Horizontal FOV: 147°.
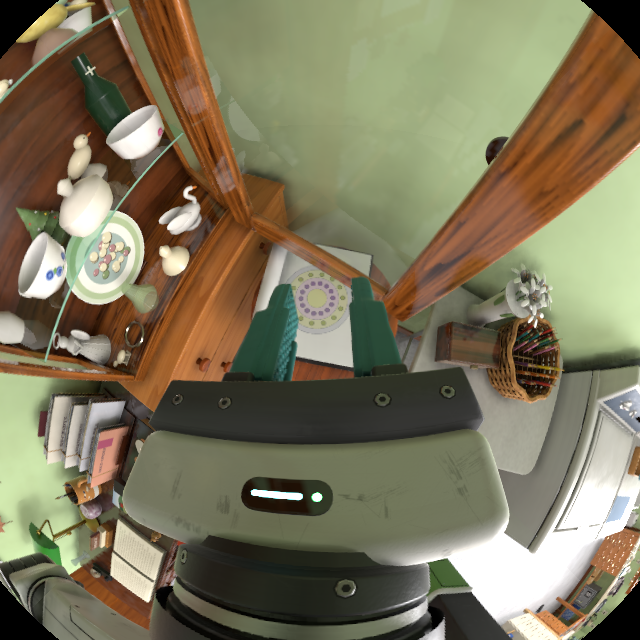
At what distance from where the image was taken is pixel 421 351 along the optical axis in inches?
25.19

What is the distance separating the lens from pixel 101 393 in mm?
540

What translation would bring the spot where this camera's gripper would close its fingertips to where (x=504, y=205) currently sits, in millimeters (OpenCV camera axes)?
(156, -86, 3)

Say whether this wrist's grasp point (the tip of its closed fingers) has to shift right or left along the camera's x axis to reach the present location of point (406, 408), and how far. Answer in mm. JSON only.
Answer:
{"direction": "right", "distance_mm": 19}

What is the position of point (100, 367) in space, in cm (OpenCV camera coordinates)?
(-53.2, 11.5, 43.0)

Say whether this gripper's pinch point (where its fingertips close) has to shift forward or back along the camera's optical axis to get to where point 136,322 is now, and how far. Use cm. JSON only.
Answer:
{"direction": "forward", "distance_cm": 32.8}

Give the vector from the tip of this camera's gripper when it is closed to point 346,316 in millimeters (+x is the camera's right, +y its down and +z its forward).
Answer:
(61, 4, 435)

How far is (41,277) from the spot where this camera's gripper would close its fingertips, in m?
0.392

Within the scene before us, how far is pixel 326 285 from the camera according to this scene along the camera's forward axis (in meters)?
0.604

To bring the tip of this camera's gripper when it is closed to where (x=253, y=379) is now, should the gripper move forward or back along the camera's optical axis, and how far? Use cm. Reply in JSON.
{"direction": "back", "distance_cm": 6.8}

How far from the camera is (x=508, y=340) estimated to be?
1.750 ft

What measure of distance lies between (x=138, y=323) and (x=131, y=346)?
0.190 ft

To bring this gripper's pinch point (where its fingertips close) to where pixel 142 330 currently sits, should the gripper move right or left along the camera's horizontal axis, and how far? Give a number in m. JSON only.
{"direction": "left", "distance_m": 0.417}

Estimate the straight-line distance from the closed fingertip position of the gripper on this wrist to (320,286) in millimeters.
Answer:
455

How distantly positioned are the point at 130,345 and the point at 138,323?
0.187 ft

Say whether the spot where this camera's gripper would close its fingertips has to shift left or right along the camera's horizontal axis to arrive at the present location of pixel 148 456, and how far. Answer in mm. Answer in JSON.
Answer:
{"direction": "left", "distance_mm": 48}

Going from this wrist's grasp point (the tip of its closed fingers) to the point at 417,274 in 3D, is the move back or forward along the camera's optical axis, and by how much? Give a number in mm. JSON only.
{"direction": "forward", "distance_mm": 188}

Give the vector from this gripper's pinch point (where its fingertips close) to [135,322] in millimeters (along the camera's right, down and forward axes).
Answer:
(-443, 18, 328)

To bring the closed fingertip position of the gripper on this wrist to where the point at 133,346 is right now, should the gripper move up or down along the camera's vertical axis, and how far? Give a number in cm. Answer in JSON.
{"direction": "down", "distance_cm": 7.5}

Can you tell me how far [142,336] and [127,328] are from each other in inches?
2.27
